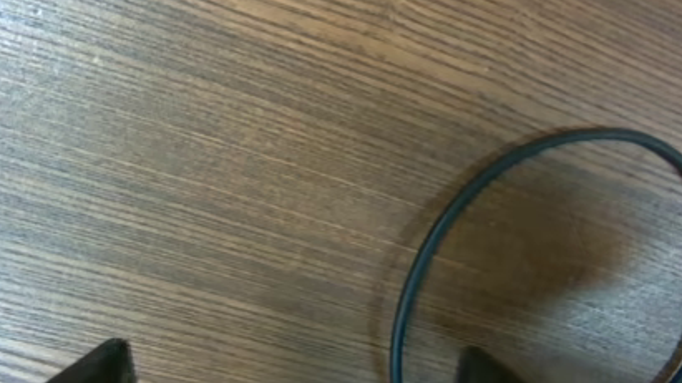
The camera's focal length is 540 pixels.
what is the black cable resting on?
the black cable is resting on a brown surface with a wood grain look.
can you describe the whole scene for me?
the view looks down at a brown wood-grain surface with streaky lines running across it. a black cable curves through the right side, casting a soft shadow. two dark, blurry shapes, likely the gripper's fingertips, poke in at the bottom edge.
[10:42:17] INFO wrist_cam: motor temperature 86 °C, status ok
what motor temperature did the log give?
86 °C
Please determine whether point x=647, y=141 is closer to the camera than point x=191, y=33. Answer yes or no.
no
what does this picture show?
a close view of a brown wood-grain surface with a curved black cable on it and blurry dark shapes at the bottom edge.
